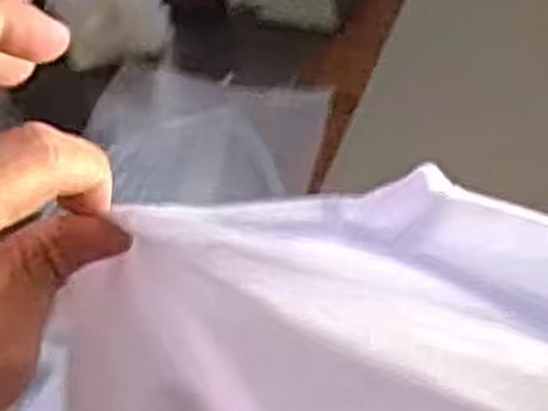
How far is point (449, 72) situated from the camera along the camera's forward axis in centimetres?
72.9

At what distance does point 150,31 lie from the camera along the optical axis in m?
1.154

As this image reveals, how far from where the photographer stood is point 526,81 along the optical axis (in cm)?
71.7

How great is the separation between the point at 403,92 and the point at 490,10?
0.293 feet

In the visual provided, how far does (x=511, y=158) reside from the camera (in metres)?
0.716

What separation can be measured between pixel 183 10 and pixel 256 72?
0.118 meters

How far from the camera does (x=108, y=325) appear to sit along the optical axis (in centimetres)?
33.1

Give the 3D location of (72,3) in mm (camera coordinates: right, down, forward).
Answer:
(-224, -226, 1105)

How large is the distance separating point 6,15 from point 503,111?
19.89 inches

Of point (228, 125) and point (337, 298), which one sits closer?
point (337, 298)

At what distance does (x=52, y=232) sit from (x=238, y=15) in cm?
94.1

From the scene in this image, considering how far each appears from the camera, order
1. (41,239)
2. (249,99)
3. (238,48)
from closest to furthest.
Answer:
(41,239) → (249,99) → (238,48)

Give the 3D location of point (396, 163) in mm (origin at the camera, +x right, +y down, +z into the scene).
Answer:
(93, -31, 732)

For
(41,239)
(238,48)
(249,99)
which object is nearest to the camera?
(41,239)

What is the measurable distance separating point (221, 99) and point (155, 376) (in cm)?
75.7

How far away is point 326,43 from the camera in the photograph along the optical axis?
119.2 cm

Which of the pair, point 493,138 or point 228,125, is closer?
point 493,138

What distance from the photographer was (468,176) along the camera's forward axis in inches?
28.34

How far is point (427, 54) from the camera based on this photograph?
73.3cm

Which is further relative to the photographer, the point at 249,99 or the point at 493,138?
the point at 249,99

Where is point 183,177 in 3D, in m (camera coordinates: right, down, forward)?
(-0.099, -0.031, 1.082)

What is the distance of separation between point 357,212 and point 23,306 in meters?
0.100

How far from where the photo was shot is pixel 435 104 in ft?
2.389
